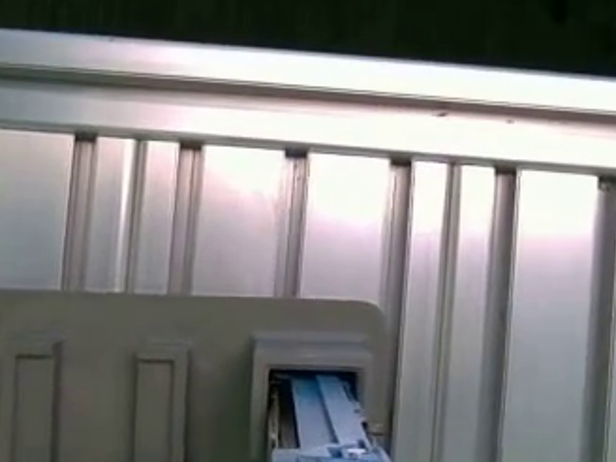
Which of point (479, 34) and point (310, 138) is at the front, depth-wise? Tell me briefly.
Looks like point (310, 138).
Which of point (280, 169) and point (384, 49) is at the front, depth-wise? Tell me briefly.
Looks like point (280, 169).
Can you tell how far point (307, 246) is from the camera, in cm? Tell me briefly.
Roughly 28.0 cm from the viewpoint.
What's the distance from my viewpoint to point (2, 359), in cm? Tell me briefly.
Approximately 25.7 cm.
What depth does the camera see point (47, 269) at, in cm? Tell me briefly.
Looks like 27.3 cm.
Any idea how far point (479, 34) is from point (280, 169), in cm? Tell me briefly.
Around 88.4 cm.
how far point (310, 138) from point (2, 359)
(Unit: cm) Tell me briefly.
Straight line: 13.6 cm.
